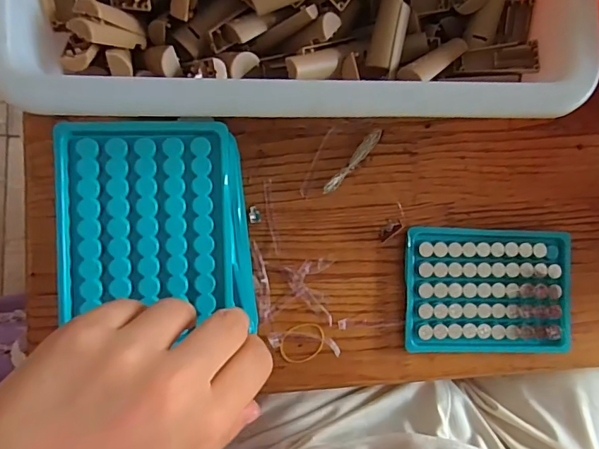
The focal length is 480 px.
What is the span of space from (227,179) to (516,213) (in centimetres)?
23.9

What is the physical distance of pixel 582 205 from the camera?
1.249 feet

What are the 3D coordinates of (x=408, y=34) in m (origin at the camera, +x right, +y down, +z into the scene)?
(0.068, -0.119, 0.295)

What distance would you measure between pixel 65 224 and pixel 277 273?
0.148m

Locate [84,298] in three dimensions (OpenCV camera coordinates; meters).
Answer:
(-0.121, 0.042, 0.280)

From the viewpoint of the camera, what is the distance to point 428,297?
0.358 metres

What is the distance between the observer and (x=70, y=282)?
0.923 ft

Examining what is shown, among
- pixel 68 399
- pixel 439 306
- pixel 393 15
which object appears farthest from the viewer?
pixel 439 306

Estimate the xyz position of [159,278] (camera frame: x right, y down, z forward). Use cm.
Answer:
(-8.1, 3.1, 28.4)

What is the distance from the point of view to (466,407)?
1.294ft

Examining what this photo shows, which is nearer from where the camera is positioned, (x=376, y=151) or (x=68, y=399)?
(x=68, y=399)

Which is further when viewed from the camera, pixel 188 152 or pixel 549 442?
pixel 549 442

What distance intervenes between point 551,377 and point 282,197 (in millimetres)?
273

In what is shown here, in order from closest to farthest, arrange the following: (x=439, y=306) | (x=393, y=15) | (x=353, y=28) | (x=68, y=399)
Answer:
(x=68, y=399), (x=393, y=15), (x=353, y=28), (x=439, y=306)

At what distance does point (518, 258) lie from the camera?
362 mm

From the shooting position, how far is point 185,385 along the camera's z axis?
6.87 inches

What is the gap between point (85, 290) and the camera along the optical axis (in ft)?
0.918

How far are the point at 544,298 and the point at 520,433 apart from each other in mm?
115

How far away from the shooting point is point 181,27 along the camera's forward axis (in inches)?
11.56

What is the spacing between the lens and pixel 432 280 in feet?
1.176

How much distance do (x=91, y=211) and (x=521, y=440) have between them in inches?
14.31

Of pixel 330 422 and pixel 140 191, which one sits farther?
pixel 330 422

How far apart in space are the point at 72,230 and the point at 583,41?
307 mm
